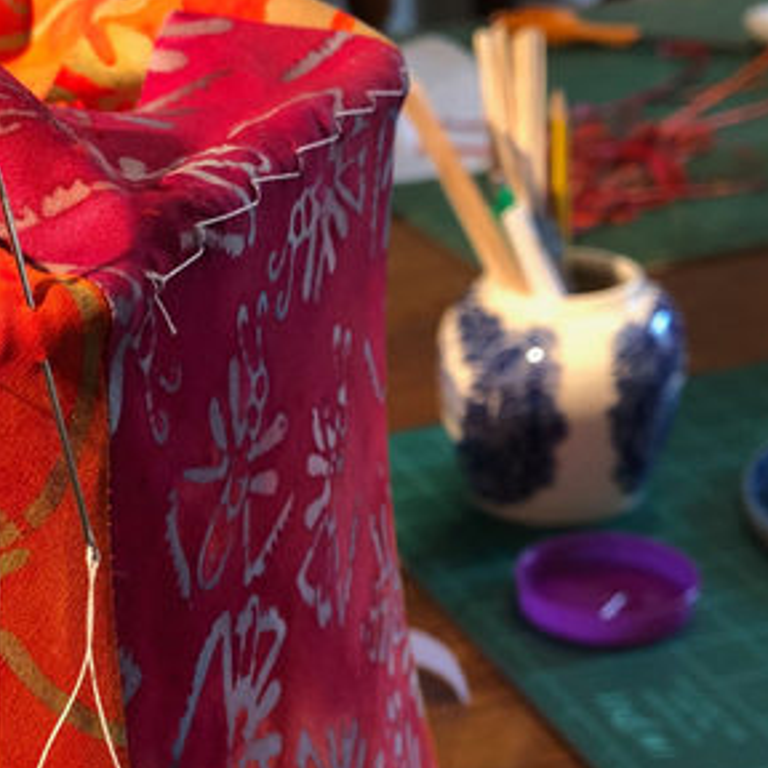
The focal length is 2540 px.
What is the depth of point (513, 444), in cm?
75.2
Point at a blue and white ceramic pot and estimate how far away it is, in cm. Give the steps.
Location: (561, 390)
Endpoints: (500, 516), (630, 260)
Apparent span = sqrt((630 - 500)^2 + (516 - 260)^2) = 287 px
Physical span: about 8.5 cm
Distance = focal length * physical span / apparent span = 2540 * 8.5 / 287 = 75.2 cm
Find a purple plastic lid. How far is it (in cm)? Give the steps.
Location: (606, 588)
Endpoints: (516, 582), (697, 593)
Apparent span = sqrt((697 - 516)^2 + (593 - 582)^2) = 181 px
Physical span: about 5.3 cm
Distance = focal length * physical span / apparent span = 2540 * 5.3 / 181 = 74.4 cm
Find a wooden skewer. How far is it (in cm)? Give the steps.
Location: (462, 193)
Endpoints: (409, 81), (516, 292)
Apparent span = sqrt((516 - 409)^2 + (292 - 81)^2) = 237 px
Physical span: about 6.9 cm
Distance = focal length * physical span / apparent span = 2540 * 6.9 / 237 = 73.9 cm
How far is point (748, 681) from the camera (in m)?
0.697
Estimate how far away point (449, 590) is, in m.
0.750
